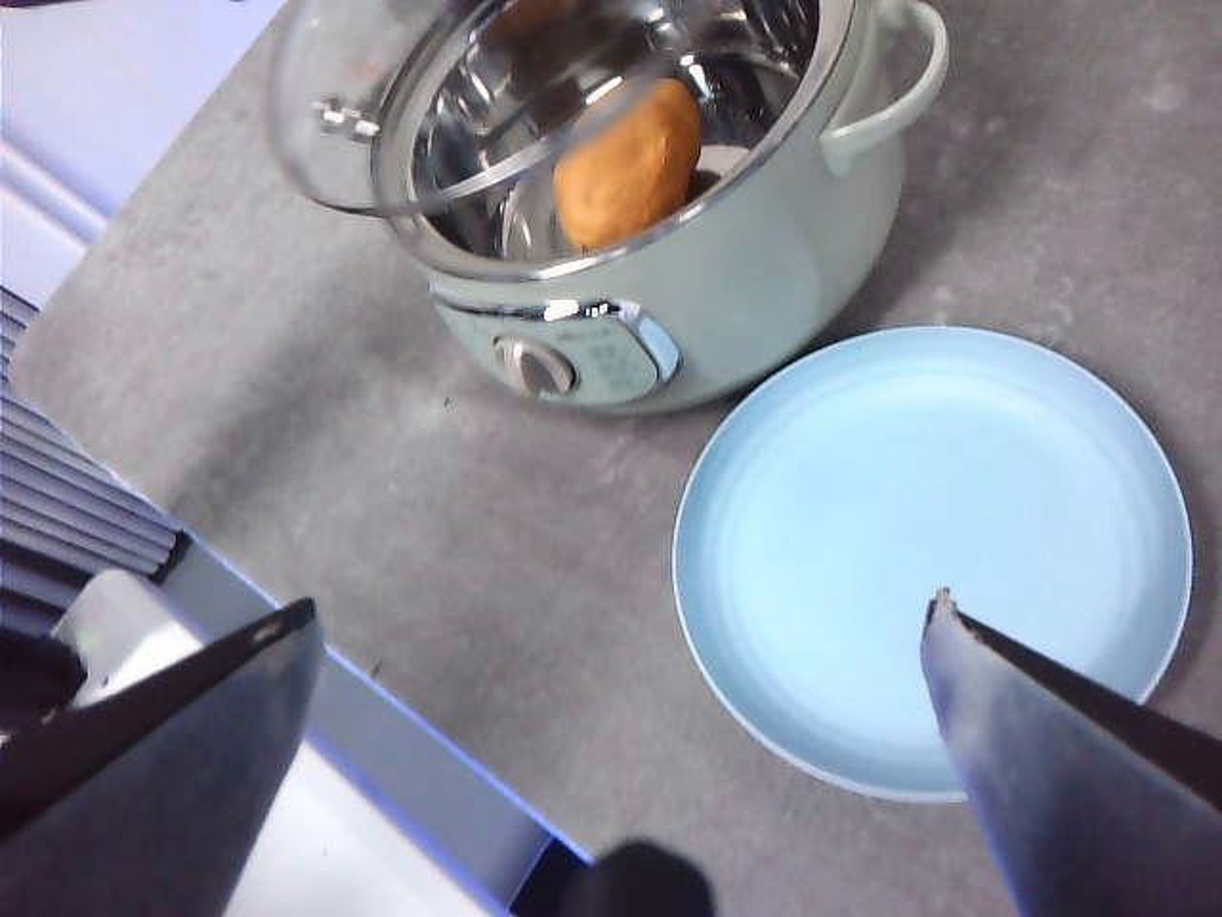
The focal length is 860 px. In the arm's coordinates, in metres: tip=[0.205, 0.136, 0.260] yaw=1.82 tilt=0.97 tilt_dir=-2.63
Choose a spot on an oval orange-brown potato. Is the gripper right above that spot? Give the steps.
Oval orange-brown potato: at (627, 161)
Going straight down, the gripper lands at: (847, 842)
Error right in the image ~ -0.052 m
Error up in the image ~ 0.279 m
Image right, in the arm's axes = (cos(yaw), sin(yaw)) = (cos(1.82), sin(1.82)) = (-0.247, 0.969)
Image up, in the arm's axes = (-sin(yaw), cos(yaw)) = (-0.969, -0.247)
Move = error right * image right + error up * image up = -0.052 * (-0.247, 0.969) + 0.279 * (-0.969, -0.247) = (-0.258, -0.119) m
Goal = tip + move = (0.205, 0.136) + (-0.258, -0.119) = (-0.053, 0.017) m
Distance to move = sqrt((-0.258)**2 + (-0.119)**2) = 0.284 m
Lined up (within 0.02 m)? 0.284 >= 0.02, so no
